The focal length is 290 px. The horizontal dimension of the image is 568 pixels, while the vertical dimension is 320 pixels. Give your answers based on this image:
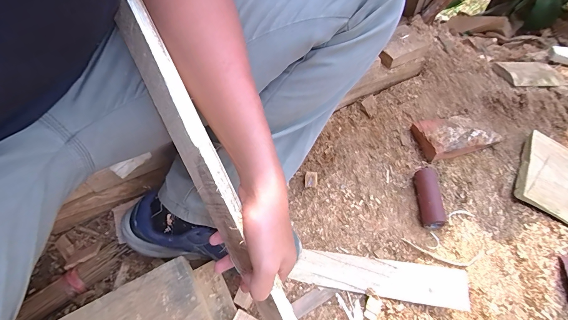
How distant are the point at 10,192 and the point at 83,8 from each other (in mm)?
203

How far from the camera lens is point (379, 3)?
1.020ft

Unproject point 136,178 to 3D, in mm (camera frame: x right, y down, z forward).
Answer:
(-265, 33, 528)

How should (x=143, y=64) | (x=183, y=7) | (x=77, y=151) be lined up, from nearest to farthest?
1. (x=183, y=7)
2. (x=143, y=64)
3. (x=77, y=151)

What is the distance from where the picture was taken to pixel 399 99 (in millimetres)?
669

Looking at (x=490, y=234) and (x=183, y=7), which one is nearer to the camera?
(x=183, y=7)

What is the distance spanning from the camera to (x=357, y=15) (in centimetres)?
30.5

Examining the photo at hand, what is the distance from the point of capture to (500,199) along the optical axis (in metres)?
0.547

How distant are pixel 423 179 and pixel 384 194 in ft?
0.270

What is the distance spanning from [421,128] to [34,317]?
757mm

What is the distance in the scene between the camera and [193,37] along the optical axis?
0.266 metres

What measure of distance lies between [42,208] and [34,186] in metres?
0.028

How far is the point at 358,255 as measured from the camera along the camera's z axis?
0.500m

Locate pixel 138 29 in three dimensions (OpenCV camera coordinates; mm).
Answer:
(-133, -119, 267)

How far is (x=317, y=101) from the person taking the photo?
1.222 ft

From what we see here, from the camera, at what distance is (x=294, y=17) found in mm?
300

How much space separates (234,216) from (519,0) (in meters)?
1.266

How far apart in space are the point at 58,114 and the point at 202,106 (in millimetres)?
157

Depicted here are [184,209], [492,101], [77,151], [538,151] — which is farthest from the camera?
[492,101]

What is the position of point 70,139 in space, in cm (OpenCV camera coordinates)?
(-23.1, -2.3, 31.8)

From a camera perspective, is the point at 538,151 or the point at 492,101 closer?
the point at 538,151

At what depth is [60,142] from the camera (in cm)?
31.2

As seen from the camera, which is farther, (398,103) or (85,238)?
(398,103)
